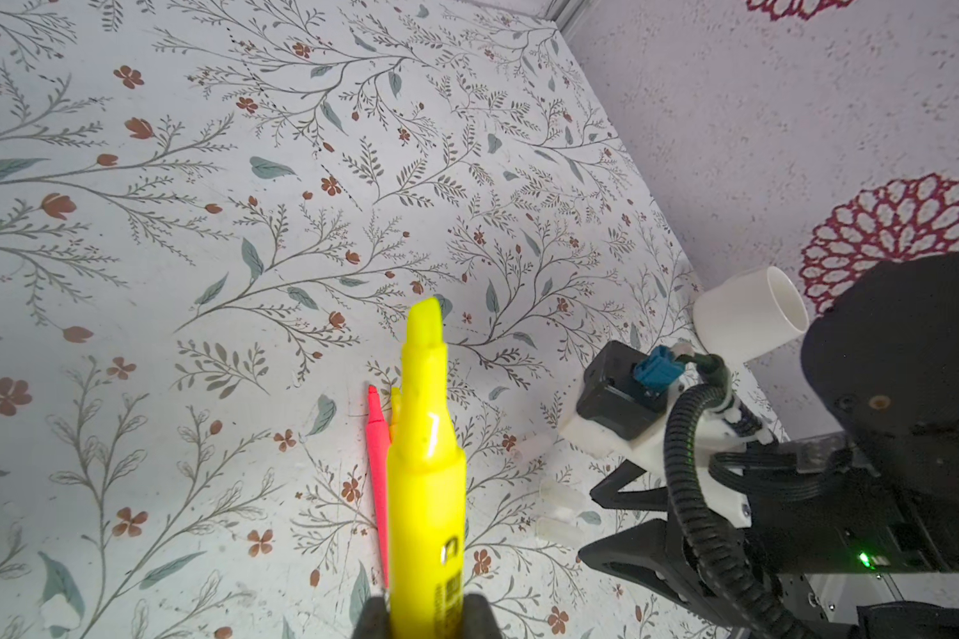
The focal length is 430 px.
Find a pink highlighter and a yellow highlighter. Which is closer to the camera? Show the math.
Pink highlighter: pixel (378, 430), depth ≈ 27.9 cm
Yellow highlighter: pixel (425, 454), depth ≈ 7.5 cm
Depths: 7.5 < 27.9
Answer: yellow highlighter
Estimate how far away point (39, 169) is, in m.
0.24
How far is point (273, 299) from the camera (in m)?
0.29
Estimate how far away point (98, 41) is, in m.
0.29
